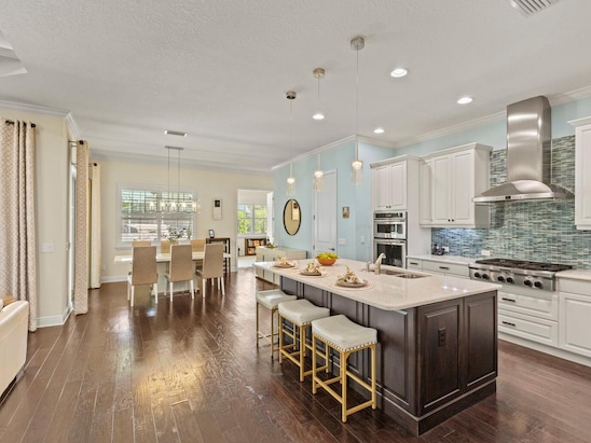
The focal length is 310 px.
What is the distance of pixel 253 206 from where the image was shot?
12.4m

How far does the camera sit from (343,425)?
2134mm

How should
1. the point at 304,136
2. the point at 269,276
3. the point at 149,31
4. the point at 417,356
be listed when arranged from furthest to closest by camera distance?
the point at 269,276, the point at 304,136, the point at 149,31, the point at 417,356

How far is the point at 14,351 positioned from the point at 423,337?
325 cm

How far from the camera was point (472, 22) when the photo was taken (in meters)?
2.17

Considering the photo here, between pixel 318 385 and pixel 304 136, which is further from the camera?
pixel 304 136

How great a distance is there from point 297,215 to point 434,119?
3.61 meters

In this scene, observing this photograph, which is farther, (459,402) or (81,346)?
(81,346)

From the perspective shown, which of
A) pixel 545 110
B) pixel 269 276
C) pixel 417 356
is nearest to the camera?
pixel 417 356

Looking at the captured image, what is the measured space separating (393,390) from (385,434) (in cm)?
28

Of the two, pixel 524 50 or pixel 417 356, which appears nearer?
pixel 417 356

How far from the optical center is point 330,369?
280 cm

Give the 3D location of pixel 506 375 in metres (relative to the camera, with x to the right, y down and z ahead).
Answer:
(1.93, 1.40, 2.74)

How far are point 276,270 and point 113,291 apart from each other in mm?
4634

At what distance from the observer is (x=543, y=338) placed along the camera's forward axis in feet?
10.3

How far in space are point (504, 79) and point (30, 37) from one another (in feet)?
13.9

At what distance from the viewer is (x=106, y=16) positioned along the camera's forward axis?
2.26 m

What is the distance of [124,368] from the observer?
307 cm

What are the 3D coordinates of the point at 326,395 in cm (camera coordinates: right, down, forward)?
(26, 140, 252)

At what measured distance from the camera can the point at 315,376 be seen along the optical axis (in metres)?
2.52

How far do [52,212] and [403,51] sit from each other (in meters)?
4.64

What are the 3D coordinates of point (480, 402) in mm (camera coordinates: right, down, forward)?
(1439, 1405, 2344)

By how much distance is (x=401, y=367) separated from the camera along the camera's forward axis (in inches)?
84.5
